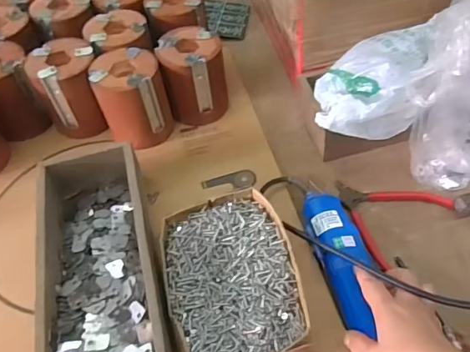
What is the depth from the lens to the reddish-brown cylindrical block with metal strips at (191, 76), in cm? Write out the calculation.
Opposite edges: (182, 27), (210, 123)
Physical span across the line of sight: about 13.0 cm
Span in pixels = sqrt((210 - 182)^2 + (123 - 27)^2) = 100 px
Focal length: about 470 px
Distance = focal length * physical span / span in pixels = 470 * 13.0 / 100 = 61.1 cm
